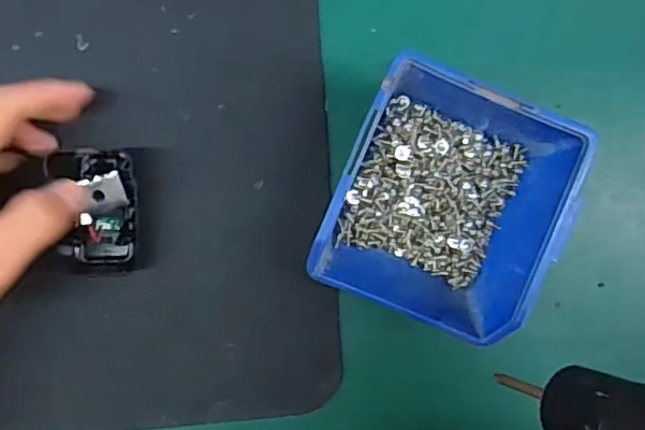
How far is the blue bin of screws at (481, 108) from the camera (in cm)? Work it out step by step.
Opposite edges: (500, 92), (409, 316)
Real size ~ 12.9 cm
Size in pixels = sqrt((500 - 409)**2 + (316 - 92)**2) = 242 px
Focal length ~ 630 px
Distance = focal length * real size / size in pixels = 630 * 12.9 / 242 = 33.6 cm
